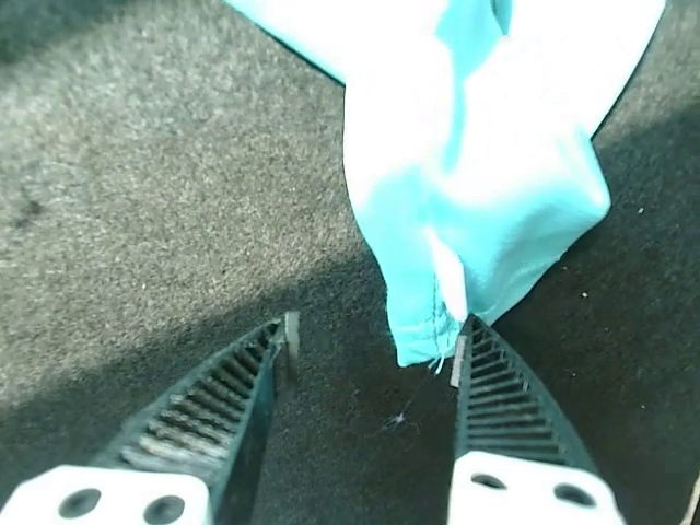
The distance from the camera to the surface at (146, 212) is 0.152 m.
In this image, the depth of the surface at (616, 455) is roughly 0.171 m.
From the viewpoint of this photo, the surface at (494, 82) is 0.131 m away.
